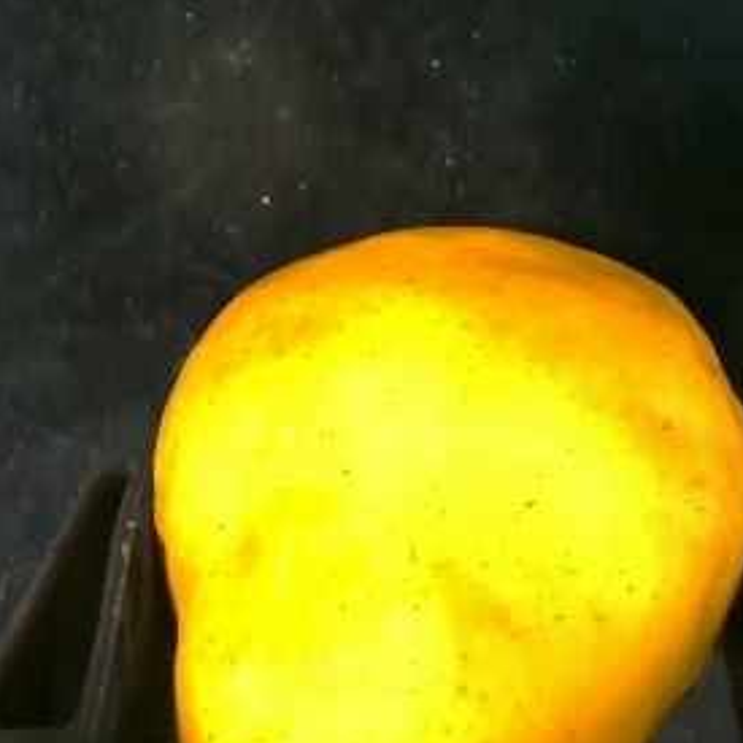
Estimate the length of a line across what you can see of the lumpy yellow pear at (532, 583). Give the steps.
Actual size ≈ 5.5 cm
Opposite edges: (176, 604), (740, 571)
Apparent size = √((740 - 176)² + (604 - 571)²) = 565 px
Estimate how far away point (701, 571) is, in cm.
8.1
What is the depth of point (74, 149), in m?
0.116
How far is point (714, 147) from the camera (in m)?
0.123
